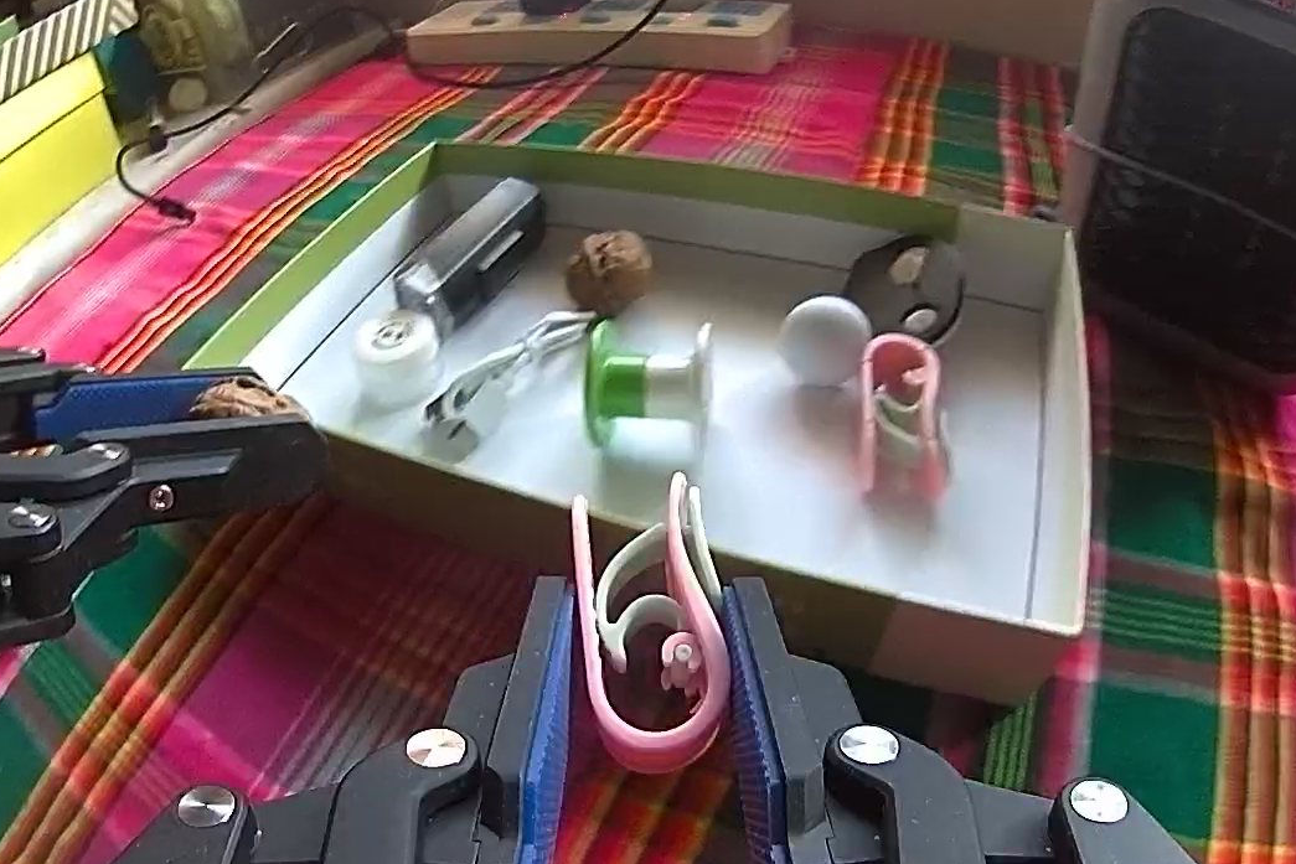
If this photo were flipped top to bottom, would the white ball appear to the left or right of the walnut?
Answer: right
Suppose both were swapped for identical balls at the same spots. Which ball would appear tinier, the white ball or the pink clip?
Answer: the white ball
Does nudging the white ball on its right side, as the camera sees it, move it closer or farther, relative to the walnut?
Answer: closer
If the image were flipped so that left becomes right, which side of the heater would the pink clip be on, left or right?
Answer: right
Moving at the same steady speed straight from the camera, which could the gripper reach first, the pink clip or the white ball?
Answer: the pink clip
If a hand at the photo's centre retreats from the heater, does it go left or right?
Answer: left
